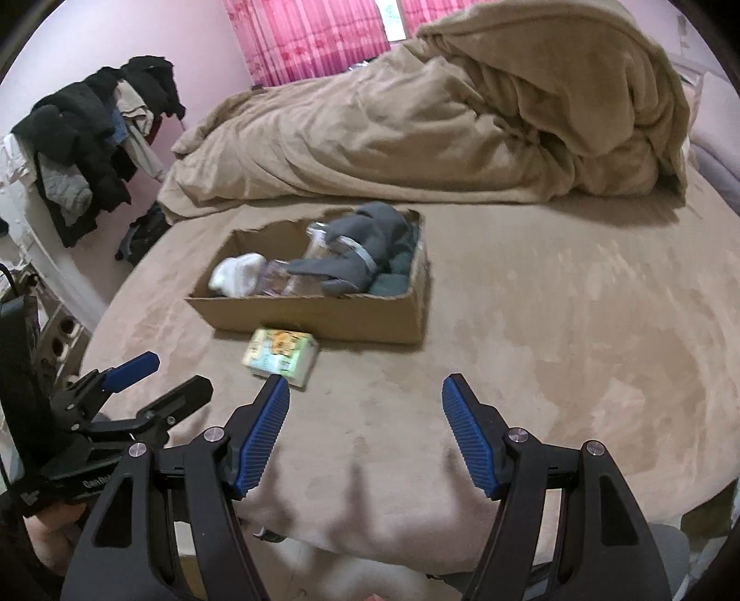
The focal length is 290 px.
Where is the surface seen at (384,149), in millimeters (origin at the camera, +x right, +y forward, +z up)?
(27, 374, 225)

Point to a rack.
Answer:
[88, 139]

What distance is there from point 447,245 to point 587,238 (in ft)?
0.674

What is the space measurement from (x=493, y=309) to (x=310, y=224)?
0.221 m

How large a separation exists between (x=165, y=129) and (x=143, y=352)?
1.788 meters

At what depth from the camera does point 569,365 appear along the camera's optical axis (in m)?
0.200

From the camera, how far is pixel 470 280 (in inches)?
11.51

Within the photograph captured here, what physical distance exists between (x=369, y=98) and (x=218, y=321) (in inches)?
15.45

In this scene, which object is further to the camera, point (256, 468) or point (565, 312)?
point (565, 312)

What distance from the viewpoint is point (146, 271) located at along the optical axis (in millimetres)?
508

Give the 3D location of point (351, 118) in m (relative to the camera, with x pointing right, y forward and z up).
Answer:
(-0.023, 0.386, 0.294)

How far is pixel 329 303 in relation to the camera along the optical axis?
0.729ft

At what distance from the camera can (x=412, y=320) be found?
223 mm

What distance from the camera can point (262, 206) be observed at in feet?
1.762

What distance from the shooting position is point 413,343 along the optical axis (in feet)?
0.836

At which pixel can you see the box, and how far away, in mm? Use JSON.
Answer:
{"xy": [319, 317], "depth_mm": 241}

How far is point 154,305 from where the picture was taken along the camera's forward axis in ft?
1.320

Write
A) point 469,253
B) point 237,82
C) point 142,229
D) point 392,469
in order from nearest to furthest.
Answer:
point 392,469 < point 469,253 < point 142,229 < point 237,82

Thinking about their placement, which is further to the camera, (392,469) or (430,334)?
(430,334)

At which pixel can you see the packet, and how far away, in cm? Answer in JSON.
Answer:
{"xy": [282, 354], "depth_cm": 24.4}
